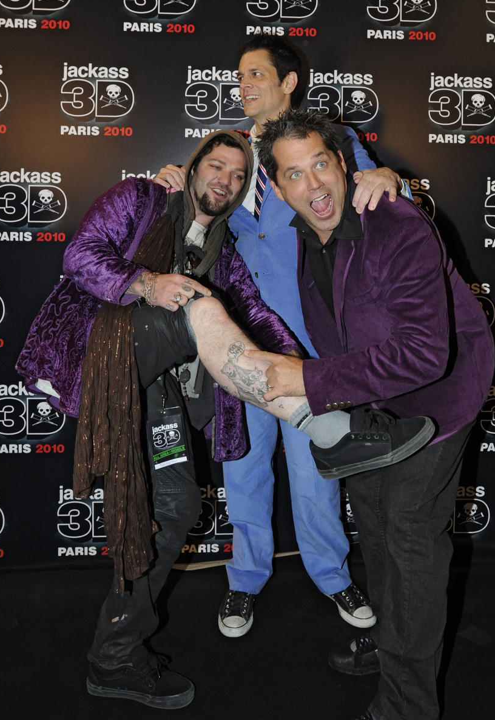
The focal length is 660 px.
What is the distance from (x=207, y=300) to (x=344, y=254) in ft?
1.29

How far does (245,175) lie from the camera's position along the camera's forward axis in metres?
2.29

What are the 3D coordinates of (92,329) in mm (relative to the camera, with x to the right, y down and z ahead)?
(-451, -89, 1940)

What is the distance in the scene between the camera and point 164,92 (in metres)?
3.06

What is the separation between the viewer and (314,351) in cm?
259

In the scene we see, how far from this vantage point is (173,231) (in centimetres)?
214

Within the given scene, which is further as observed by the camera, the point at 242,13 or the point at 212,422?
the point at 242,13

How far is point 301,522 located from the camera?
2632mm

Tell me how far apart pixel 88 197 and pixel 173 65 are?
2.32 ft

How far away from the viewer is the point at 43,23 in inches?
118

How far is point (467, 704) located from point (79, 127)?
9.08ft

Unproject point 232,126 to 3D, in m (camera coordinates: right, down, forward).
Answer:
(-0.07, -1.09, 3.14)

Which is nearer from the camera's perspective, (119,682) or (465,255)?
(119,682)

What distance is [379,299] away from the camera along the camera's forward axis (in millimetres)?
1750

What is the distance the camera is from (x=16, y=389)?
3.10m

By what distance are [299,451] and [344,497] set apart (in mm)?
826

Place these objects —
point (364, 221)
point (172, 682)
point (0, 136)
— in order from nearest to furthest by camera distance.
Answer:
point (364, 221), point (172, 682), point (0, 136)

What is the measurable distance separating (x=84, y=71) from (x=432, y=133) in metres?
1.62

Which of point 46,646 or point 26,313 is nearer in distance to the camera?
point 46,646

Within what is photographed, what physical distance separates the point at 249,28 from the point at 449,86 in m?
0.96

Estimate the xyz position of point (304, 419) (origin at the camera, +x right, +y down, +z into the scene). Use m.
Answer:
(0.15, 0.16, 1.73)

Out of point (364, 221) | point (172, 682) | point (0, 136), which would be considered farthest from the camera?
point (0, 136)

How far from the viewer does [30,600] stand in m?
2.77
